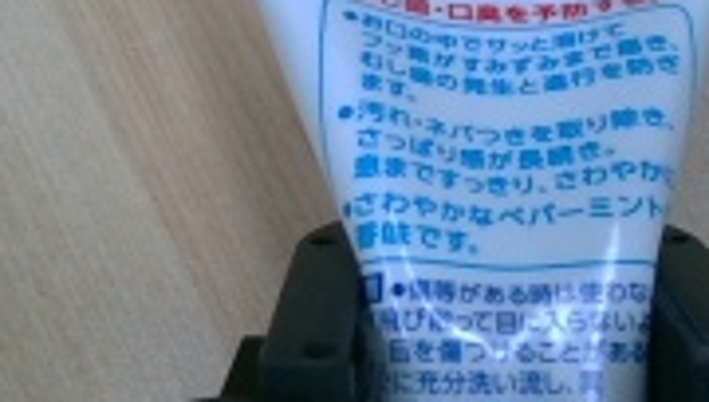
The spot at pixel (x=1, y=242) vs the spot at pixel (x=647, y=364): is the first one nearer the camera?
Answer: No
Not the pixel distance, the real one: how far is the white tube at (x=502, y=206) from the spot at pixel (x=5, y=384)? A rough figure will do.
Answer: Approx. 79 millimeters
What distance is the white tube at (x=502, y=206) from the camera at? A rough figure will do.
Answer: Approx. 78 millimeters
How far is the spot at pixel (x=155, y=356) from me, looking through this camera? A rough figure will do.
Answer: Approx. 120 millimeters
